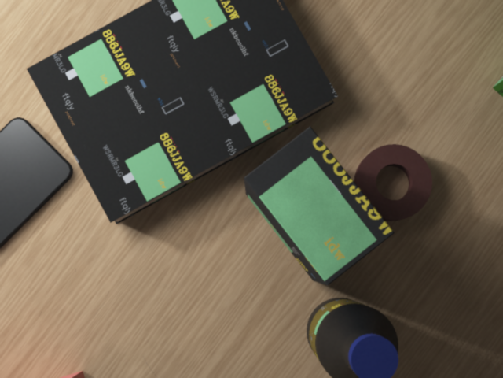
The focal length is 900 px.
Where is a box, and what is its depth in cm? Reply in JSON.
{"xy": [316, 208], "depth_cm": 64.3}
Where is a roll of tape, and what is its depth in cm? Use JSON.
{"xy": [413, 174], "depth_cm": 79.3}
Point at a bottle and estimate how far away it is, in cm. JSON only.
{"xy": [353, 339], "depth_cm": 59.8}
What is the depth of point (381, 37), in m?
0.822
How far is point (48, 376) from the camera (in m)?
0.799
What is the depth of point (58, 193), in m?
0.812
